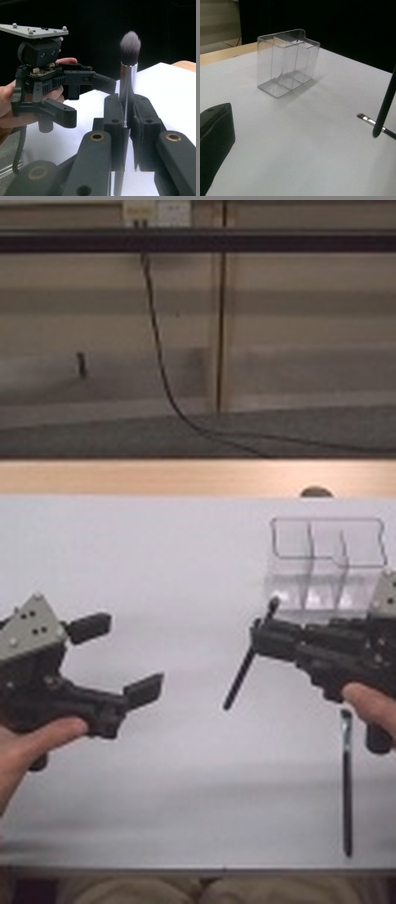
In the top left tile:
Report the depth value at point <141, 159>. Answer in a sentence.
Point <141, 159> sits 7.9 centimeters from the camera.

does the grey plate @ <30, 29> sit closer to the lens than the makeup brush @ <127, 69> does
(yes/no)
no

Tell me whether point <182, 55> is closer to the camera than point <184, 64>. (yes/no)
no

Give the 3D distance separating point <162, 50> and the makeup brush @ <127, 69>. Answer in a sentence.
Between point <162, 50> and the makeup brush @ <127, 69>, the distance is 129.3 centimeters.

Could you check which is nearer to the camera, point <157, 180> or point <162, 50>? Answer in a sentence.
From the camera's viewpoint, the closer of point <157, 180> and point <162, 50> is point <157, 180>.

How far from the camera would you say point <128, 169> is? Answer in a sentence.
The image puts point <128, 169> at a depth of 28.1 centimeters.

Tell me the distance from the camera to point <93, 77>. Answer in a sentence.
Point <93, 77> has a depth from the camera of 26.9 centimeters.

